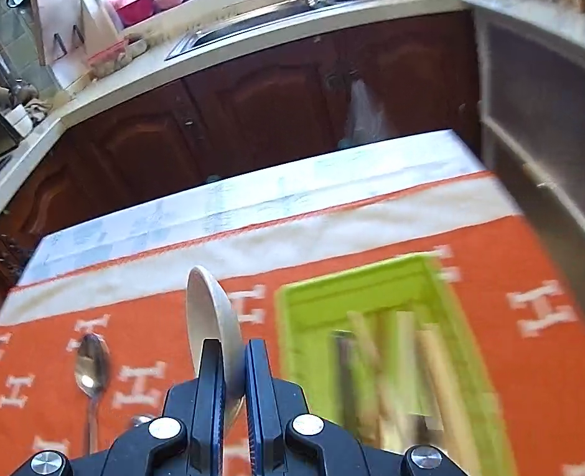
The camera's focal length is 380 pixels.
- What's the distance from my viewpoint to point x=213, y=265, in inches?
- About 15.1in
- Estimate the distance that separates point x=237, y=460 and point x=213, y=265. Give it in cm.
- About 20.5cm
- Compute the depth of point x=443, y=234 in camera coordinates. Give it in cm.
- About 34.0cm
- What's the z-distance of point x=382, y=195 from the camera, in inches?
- About 15.9in
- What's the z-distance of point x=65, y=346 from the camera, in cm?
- About 33.9cm
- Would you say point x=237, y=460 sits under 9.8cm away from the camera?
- No
